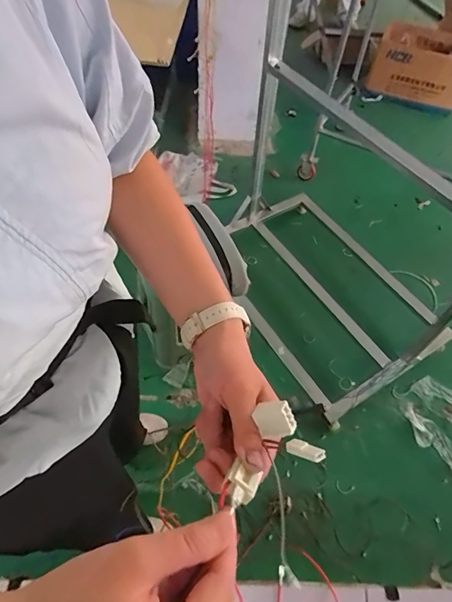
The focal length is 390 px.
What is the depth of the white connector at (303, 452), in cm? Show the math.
Edges: (285, 443), (325, 457)
True size ≈ 2.8 cm
Apparent size = √((325 − 285)² + (457 − 443)²) = 42 px
Depth = focal length × true size / apparent size = 390 × 2.8 / 42 = 26.0 cm
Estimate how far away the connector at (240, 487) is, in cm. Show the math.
Edges: (249, 471), (230, 508)
True size ≈ 2.7 cm
Apparent size = √((249 − 230)² + (508 − 471)²) = 42 px
Depth = focal length × true size / apparent size = 390 × 2.7 / 42 = 25.1 cm
